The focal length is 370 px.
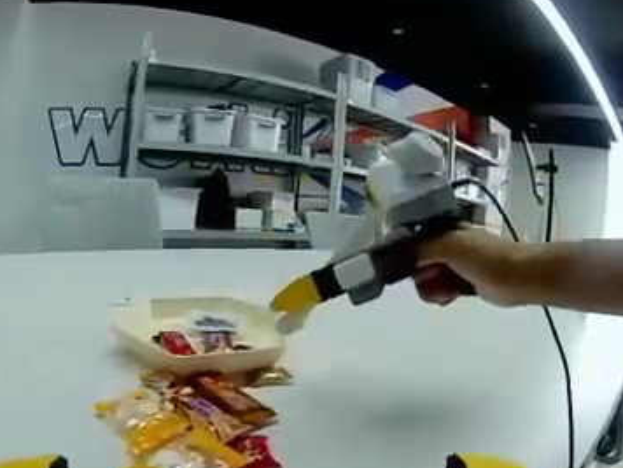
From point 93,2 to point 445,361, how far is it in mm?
3346

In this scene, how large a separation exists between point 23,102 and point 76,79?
442 millimetres

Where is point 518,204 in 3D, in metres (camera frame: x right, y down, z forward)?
(3.122, -0.565, 4.937)

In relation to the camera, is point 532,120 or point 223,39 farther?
point 532,120

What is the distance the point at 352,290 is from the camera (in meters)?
0.300

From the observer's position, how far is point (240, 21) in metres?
3.013

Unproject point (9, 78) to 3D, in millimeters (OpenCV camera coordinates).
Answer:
(-2097, -1294, 1869)

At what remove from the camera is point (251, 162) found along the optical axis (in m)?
2.911

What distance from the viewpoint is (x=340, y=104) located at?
9.428ft

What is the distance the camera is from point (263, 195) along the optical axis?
2.895 m

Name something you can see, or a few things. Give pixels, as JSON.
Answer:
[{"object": "cream tray", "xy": [146, 339]}]

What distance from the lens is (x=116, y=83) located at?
2.453m

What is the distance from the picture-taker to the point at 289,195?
2941 mm

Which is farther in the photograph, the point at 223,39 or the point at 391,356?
the point at 223,39

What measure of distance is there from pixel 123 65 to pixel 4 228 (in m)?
1.549

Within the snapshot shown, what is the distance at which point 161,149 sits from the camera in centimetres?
218.7

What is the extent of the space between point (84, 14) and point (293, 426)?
3267 millimetres
